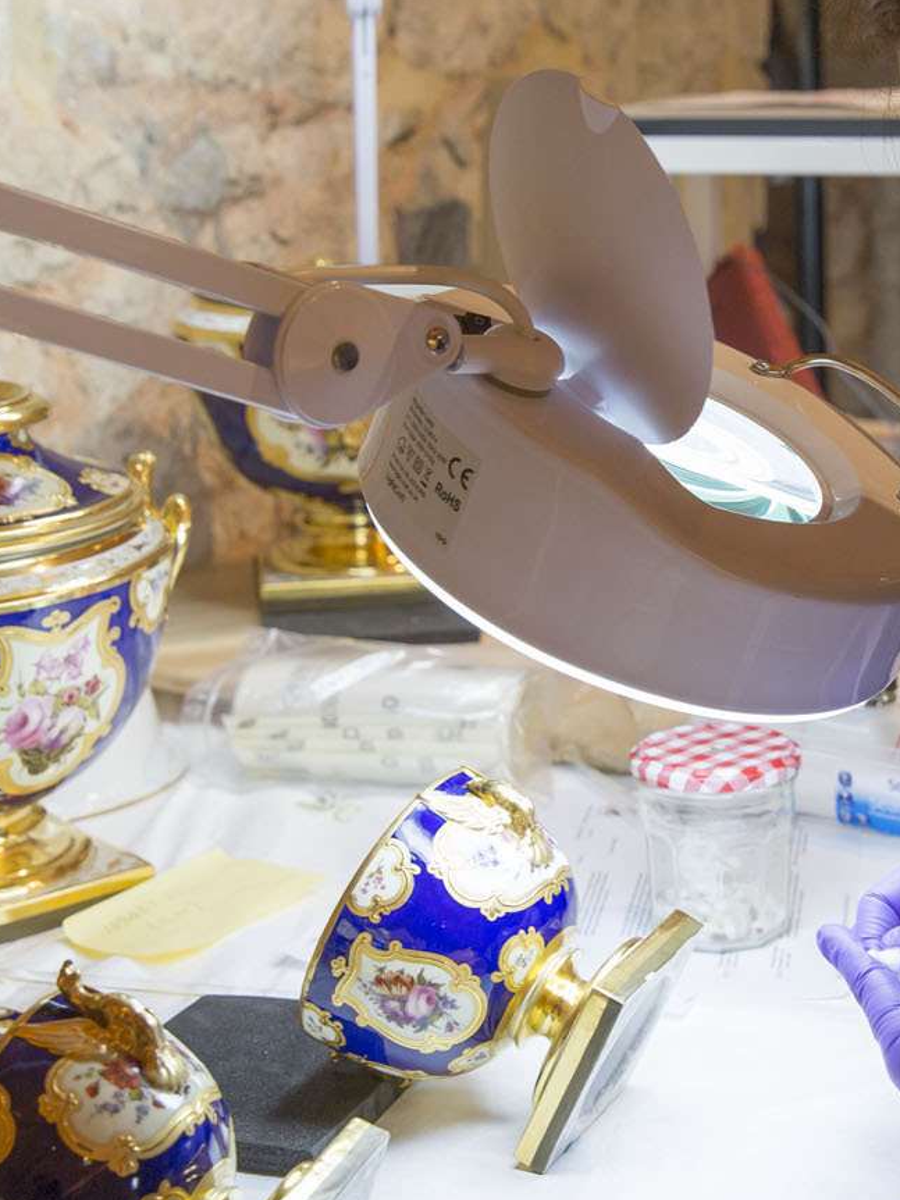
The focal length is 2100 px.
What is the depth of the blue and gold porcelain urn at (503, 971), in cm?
101.7
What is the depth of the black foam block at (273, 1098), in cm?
102.7
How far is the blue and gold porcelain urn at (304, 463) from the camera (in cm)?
180.0
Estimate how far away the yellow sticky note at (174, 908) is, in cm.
126.0
